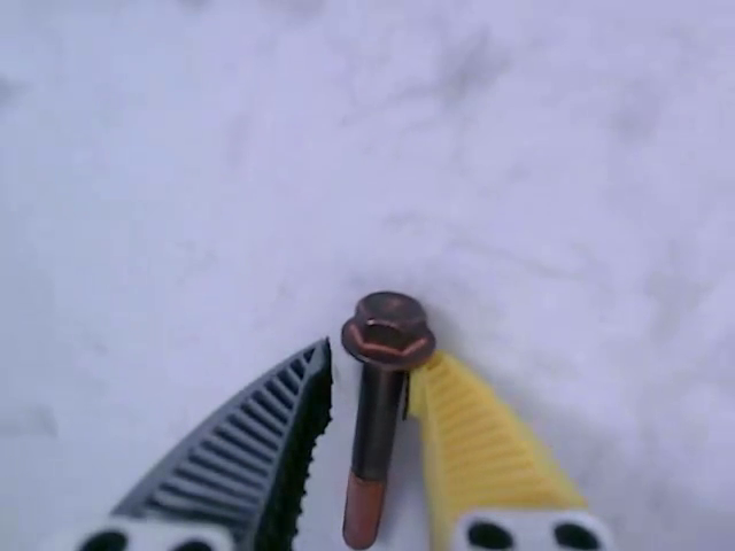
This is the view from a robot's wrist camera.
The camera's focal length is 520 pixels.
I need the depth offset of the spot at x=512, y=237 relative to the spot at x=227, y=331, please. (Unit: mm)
-28 millimeters
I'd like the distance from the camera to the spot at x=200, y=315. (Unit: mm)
129 millimeters
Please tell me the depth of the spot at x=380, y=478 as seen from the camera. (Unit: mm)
115 millimeters
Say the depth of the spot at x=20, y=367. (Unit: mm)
157 millimeters
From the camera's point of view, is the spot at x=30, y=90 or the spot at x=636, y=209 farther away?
the spot at x=30, y=90
